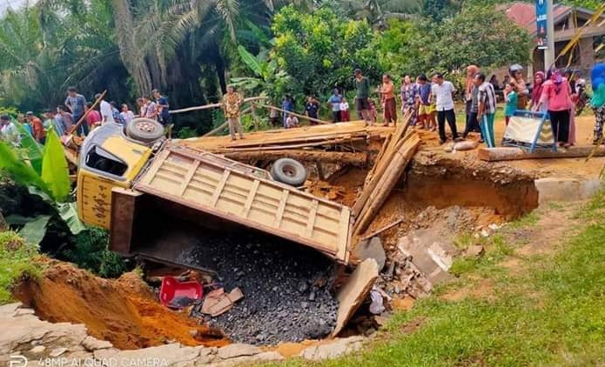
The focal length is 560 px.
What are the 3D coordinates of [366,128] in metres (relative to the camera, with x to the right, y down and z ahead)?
(1.44, -1.24, 12.57)

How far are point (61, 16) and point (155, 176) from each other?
1888 cm

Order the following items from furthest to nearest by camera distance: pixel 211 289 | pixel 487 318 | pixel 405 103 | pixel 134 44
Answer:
pixel 134 44 > pixel 405 103 > pixel 211 289 > pixel 487 318

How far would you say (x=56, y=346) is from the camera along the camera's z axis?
5.00 m

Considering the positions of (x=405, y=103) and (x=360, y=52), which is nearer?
(x=405, y=103)

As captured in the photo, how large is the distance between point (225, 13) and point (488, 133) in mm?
12736

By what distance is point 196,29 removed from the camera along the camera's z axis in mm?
22461

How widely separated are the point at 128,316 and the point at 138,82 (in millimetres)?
16479

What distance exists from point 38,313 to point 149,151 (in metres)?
3.58

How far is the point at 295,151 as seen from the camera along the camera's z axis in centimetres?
1251

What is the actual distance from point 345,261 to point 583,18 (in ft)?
60.4

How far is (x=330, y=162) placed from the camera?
1265cm

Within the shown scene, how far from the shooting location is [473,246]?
7.50 metres

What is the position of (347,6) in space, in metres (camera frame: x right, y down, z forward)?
(2.06, -8.04, 25.52)

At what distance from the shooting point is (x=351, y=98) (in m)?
18.8

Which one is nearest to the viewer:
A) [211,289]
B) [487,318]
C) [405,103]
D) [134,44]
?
[487,318]

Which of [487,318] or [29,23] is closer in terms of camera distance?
[487,318]

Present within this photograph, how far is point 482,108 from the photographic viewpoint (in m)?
9.74

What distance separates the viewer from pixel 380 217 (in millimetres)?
11199

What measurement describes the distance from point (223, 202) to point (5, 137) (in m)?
7.51

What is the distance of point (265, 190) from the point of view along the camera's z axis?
28.8 feet

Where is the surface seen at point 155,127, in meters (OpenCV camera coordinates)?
(-2.58, -0.99, 9.85)

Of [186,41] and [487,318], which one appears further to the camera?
[186,41]
